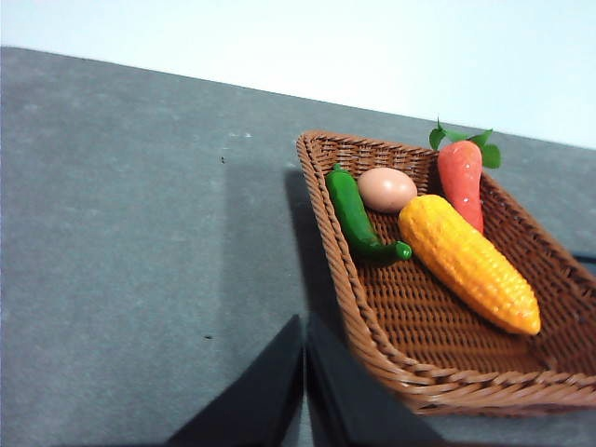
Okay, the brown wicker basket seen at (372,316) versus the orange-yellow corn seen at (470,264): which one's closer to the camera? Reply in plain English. Of the two, the brown wicker basket seen at (372,316) and the orange-yellow corn seen at (470,264), the one nearest the camera is the brown wicker basket.
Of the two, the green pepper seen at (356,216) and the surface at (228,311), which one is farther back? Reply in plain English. In this photo, of the green pepper seen at (356,216) and the surface at (228,311), the more distant one is the green pepper seen at (356,216).
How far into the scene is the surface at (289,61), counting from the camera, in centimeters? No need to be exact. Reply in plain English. The estimated depth of the surface at (289,61) from the camera is 69 centimeters.
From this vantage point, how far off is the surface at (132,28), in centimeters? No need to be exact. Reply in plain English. The surface at (132,28) appears at a camera distance of 63 centimeters.
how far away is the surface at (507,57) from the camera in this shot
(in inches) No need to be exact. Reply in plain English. The range from the camera to the surface at (507,57) is 29 inches.
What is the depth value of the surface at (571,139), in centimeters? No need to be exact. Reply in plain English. In this image, the depth of the surface at (571,139) is roughly 85 centimeters.
